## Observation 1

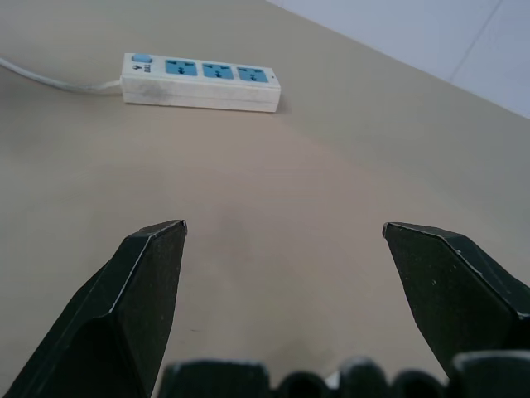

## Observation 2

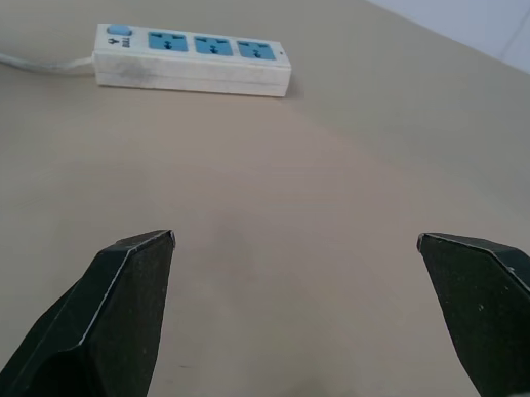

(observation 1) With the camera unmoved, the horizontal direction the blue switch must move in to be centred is right.
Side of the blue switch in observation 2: left.
